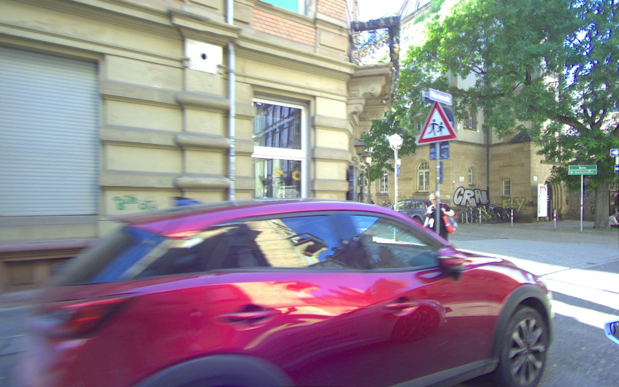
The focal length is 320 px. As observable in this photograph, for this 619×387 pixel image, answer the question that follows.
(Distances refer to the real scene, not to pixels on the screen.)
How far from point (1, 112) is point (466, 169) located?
75.3 ft

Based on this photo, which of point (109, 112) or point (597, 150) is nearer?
point (109, 112)

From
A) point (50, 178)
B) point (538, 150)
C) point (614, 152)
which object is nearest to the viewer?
point (50, 178)

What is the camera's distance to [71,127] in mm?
4769

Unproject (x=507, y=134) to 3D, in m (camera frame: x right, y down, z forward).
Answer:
(13.26, -3.96, 21.48)

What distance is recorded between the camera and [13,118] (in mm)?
4495

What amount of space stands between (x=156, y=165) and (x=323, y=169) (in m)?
3.27

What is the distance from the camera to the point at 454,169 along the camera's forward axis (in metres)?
21.0

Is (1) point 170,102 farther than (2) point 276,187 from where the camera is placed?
No

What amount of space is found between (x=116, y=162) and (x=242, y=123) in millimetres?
2198

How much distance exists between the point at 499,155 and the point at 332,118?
768 inches

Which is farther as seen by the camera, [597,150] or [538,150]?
[538,150]

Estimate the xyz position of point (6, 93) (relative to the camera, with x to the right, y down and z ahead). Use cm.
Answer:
(-429, -138, 445)

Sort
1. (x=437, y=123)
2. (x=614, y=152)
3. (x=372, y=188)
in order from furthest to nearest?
(x=372, y=188), (x=614, y=152), (x=437, y=123)

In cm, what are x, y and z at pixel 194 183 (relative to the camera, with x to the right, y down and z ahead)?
(-195, -21, 527)

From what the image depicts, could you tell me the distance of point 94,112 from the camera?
499 cm

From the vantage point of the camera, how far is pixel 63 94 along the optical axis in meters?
4.78

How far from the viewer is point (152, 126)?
16.9 feet

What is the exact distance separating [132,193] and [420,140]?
16.9 ft

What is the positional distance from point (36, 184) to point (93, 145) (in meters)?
0.91

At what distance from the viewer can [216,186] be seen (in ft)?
18.2

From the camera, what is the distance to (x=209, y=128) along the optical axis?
547 cm

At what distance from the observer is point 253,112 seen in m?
6.26
